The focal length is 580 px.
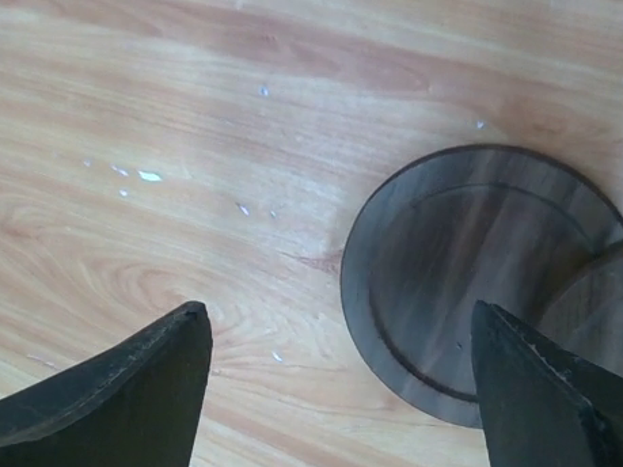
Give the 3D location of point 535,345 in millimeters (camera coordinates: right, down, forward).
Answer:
(42, 21, 107)

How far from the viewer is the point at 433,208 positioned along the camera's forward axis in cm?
17.5

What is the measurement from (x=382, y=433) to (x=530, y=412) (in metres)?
0.115

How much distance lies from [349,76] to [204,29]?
0.051 meters

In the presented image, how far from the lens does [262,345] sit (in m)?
0.211

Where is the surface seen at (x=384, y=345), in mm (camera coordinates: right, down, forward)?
(24, 37, 191)

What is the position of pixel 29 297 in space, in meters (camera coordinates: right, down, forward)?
(-0.116, 0.027, 0.246)

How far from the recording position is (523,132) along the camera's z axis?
6.47 inches

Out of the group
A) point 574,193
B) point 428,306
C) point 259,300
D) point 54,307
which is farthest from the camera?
point 54,307

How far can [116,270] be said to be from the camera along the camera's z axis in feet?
0.743

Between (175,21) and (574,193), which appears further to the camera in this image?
(175,21)

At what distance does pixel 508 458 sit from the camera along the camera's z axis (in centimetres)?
11.0

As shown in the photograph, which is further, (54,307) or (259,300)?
(54,307)

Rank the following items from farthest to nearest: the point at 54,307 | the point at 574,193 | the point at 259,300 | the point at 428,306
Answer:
the point at 54,307, the point at 259,300, the point at 428,306, the point at 574,193

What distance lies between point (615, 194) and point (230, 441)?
164 millimetres

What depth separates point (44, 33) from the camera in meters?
0.213

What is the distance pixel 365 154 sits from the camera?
18.2cm

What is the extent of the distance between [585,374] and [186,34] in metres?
0.159

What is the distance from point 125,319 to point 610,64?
7.43 inches

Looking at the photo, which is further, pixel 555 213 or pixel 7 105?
pixel 7 105

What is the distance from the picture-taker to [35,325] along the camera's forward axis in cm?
24.8

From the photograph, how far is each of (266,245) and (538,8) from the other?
0.110 m

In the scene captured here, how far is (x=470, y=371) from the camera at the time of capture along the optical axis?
0.184m
